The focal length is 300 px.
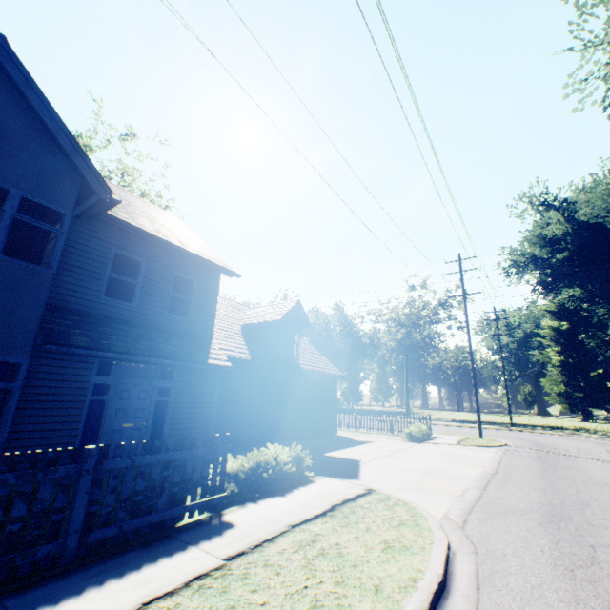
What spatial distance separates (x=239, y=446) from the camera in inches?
481

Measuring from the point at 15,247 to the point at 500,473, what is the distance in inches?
558

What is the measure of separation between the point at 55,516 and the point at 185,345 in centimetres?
668

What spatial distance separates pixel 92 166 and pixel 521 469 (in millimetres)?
15216

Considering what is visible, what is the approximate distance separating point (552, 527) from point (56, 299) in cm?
1165

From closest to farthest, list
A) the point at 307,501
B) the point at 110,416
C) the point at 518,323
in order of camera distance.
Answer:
the point at 307,501 → the point at 110,416 → the point at 518,323

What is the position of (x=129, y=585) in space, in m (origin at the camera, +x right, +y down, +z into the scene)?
(-1.79, 2.86, 3.11)

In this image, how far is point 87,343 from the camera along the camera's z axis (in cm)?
727

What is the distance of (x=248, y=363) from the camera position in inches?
496

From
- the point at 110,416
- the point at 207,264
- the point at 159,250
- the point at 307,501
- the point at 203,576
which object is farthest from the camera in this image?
the point at 207,264

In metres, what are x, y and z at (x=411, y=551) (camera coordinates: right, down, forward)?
(1.41, 3.26, 4.04)

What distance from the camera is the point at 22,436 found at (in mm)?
6977

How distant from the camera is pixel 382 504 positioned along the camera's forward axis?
5812 millimetres

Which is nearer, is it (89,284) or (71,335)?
(71,335)

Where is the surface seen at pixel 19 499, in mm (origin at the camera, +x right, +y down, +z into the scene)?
(-3117, 2128, 3330)

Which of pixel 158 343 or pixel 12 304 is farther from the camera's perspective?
pixel 158 343

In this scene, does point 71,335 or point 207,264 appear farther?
point 207,264

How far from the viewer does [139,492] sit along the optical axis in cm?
434

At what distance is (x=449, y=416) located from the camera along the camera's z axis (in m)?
50.6

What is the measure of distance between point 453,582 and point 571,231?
48897 mm

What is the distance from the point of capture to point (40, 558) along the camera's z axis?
3.38m

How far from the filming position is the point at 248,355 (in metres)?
13.2

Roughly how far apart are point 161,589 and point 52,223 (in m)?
7.93
